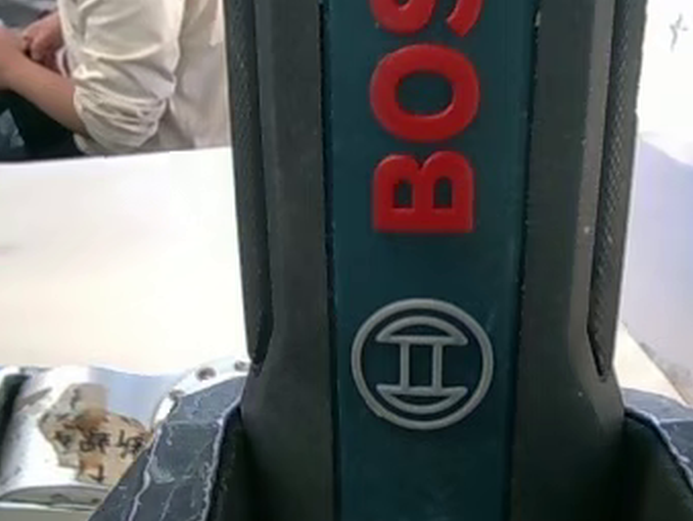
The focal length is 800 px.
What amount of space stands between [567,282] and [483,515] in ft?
0.073

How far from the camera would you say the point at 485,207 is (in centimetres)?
6.4

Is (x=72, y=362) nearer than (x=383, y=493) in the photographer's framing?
No

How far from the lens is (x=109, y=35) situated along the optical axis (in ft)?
3.170

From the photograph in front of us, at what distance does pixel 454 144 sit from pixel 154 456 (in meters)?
0.038

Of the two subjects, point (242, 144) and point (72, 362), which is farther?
point (72, 362)

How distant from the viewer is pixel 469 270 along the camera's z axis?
6.6cm

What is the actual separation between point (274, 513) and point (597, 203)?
41 mm

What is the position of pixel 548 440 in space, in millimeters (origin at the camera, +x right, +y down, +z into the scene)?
(18, 16, 69)

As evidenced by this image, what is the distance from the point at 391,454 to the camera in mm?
70

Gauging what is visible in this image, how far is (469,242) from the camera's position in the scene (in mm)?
65

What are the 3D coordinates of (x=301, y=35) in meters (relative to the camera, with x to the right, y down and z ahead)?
(-0.003, -0.017, 0.064)

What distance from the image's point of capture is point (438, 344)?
0.067 meters

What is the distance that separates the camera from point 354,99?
6.4 centimetres

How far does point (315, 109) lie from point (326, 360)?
0.021m

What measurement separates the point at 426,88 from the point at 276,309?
2.3 cm

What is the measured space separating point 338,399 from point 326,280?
0.035 feet

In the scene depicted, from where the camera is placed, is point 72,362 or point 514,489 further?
point 72,362

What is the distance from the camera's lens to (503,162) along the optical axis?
0.208ft

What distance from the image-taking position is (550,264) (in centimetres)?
6.6

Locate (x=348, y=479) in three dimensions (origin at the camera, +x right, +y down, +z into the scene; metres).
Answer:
(0.000, 0.020, 0.071)
